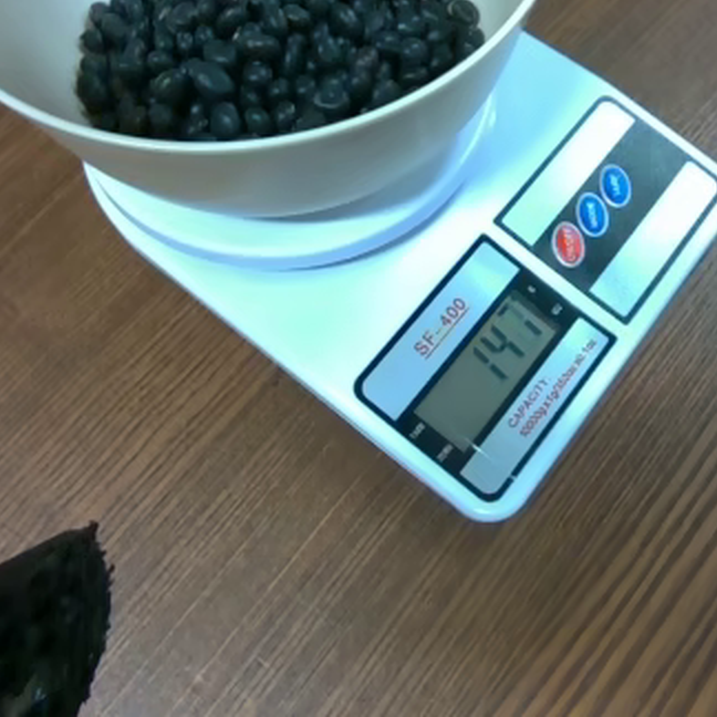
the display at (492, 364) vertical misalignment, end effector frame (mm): down: 39
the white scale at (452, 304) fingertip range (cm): 14
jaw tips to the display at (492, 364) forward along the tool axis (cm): 13
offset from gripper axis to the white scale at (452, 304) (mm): left: 1 / down: 24
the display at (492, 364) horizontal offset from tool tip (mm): right: 11
